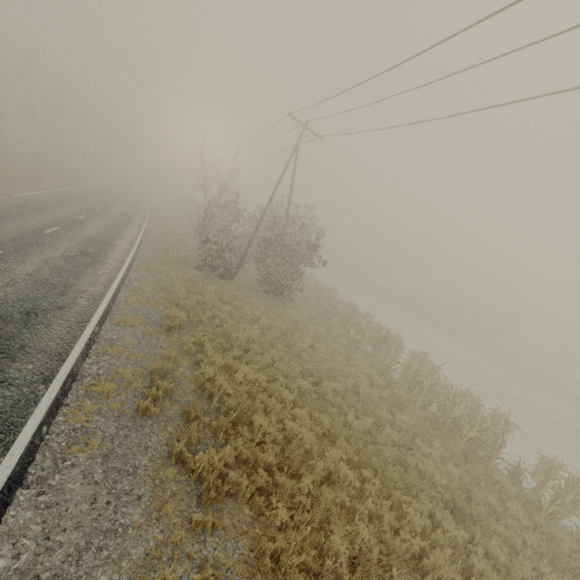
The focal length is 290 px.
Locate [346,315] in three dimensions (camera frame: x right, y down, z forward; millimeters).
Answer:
(3998, 1823, 20469)

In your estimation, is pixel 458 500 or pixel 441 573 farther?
pixel 458 500

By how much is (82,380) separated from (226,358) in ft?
14.2

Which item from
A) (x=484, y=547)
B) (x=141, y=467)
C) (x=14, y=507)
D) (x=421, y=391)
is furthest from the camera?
(x=421, y=391)

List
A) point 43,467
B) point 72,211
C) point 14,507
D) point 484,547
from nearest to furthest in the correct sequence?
1. point 14,507
2. point 43,467
3. point 484,547
4. point 72,211

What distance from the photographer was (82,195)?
27.4 m

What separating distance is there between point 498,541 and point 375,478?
3.12m

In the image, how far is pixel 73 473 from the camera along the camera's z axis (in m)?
4.72

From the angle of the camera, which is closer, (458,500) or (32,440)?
(32,440)

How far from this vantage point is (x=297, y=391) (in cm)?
984

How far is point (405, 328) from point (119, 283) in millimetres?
32154

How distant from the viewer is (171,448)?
19.1 ft

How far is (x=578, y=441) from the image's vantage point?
761 inches

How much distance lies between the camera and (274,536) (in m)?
5.21

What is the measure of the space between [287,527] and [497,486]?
25.3ft

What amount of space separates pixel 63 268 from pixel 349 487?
12.2 m

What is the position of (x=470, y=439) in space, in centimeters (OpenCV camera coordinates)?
(652, 538, 1046)

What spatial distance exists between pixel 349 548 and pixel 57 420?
5.97 m

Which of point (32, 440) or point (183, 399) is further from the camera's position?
point (183, 399)
